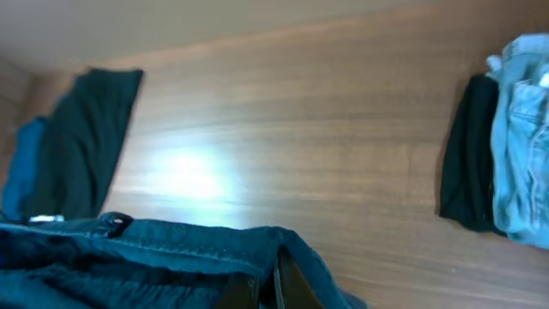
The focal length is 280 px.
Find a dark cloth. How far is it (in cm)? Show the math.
Location: (467, 163)
Edges: (467, 85), (470, 229)
Span in the image = sqrt((470 - 467)^2 + (229 - 85)^2) = 144 px
Actual span: about 22.9 cm
Distance = focal length * actual span / span in the image = 280 * 22.9 / 144 = 44.5 cm
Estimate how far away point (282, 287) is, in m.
0.063
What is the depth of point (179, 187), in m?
0.588
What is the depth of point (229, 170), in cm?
56.2
